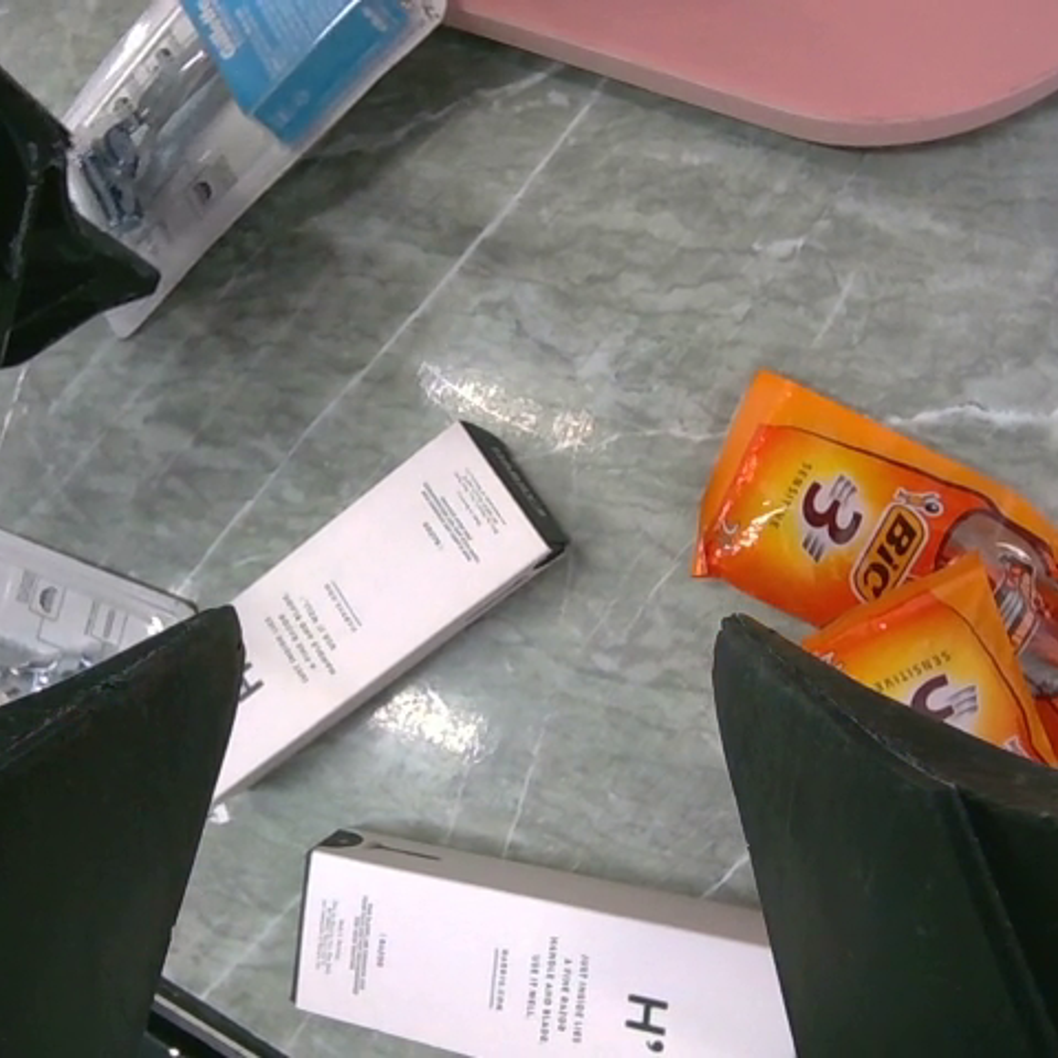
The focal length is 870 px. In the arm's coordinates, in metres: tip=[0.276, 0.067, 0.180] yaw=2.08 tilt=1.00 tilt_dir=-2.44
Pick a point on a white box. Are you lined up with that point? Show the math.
White box: pixel (452, 530)
Going straight down, the gripper lands at: (626, 619)
Gap right in the image ~ -0.053 m
Gap up in the image ~ 0.030 m
Image right, in the arm's axes = (cos(yaw), sin(yaw)) = (cos(2.08), sin(2.08)) = (-0.487, 0.873)
Image up, in the arm's axes = (-sin(yaw), cos(yaw)) = (-0.873, -0.487)
Move = gap right * image right + gap up * image up = -0.053 * (-0.487, 0.873) + 0.030 * (-0.873, -0.487) = (0.000, -0.061) m
New position = tip + move = (0.276, 0.067) + (0.000, -0.061) = (0.276, 0.006) m
Length of the move = sqrt(0.000**2 + (-0.061)**2) = 0.061 m
Lined up (within 0.02 m)? 0.061 >= 0.02, so no
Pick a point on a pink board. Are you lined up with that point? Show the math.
Pink board: pixel (829, 71)
Going straight down, the gripper lands at: (626, 619)
Gap right in the image ~ 0.073 m
Gap up in the image ~ 0.178 m
Image right, in the arm's axes = (cos(yaw), sin(yaw)) = (cos(2.08), sin(2.08)) = (-0.487, 0.873)
Image up, in the arm's axes = (-sin(yaw), cos(yaw)) = (-0.873, -0.487)
Move = gap right * image right + gap up * image up = 0.073 * (-0.487, 0.873) + 0.178 * (-0.873, -0.487) = (-0.191, -0.023) m
New position = tip + move = (0.276, 0.067) + (-0.191, -0.023) = (0.085, 0.044) m
Length of the move = sqrt((-0.191)**2 + (-0.023)**2) = 0.192 m
Lined up (within 0.02 m)? 0.192 >= 0.02, so no
